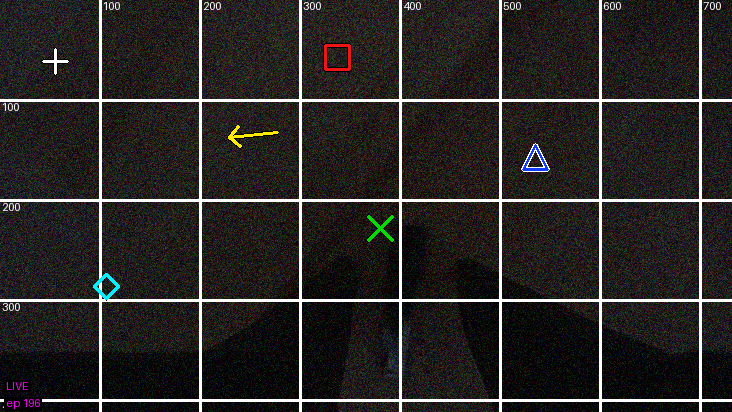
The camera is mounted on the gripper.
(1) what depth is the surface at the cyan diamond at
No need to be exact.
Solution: around 11 cm
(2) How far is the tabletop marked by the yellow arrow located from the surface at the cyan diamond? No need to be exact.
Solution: around 6 cm
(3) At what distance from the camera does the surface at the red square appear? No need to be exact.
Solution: around 10 cm
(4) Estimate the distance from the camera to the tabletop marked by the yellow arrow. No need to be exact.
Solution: around 10 cm
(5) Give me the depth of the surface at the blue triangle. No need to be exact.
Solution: around 11 cm
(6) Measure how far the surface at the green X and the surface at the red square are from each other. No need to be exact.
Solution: around 5 cm
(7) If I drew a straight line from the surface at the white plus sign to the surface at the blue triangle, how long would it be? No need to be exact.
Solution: around 14 cm
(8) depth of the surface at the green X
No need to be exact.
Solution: around 11 cm
